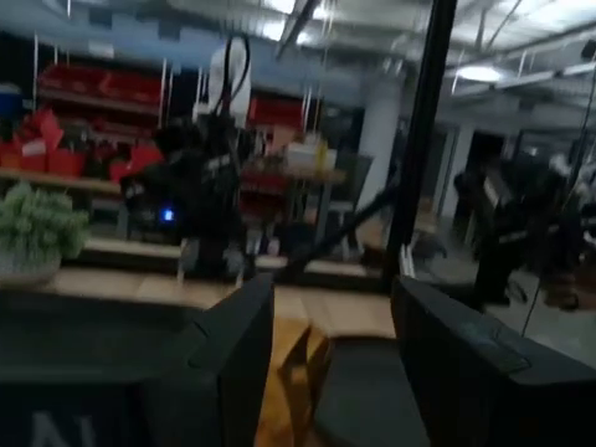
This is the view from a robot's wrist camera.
Would you say the point at (502, 286) is behind the point at (446, 402), depth-wise, from the camera's view? Return a boolean.
true
Distance of the point at (337, 296) from the lens?
78.1 cm.
What is the distance between the camera and the point at (86, 334)?
Close to 50.9 cm.
Could you check which is nearer to the camera, the point at (11, 99) or the point at (288, 55)?
Closer: the point at (11, 99)
Is the point at (366, 353) more than 30 cm from where the picture was taken? Return a boolean.
true
What is the Euclidean distance between the point at (11, 99) and the point at (502, 286)?
Estimated: 387.5 cm.
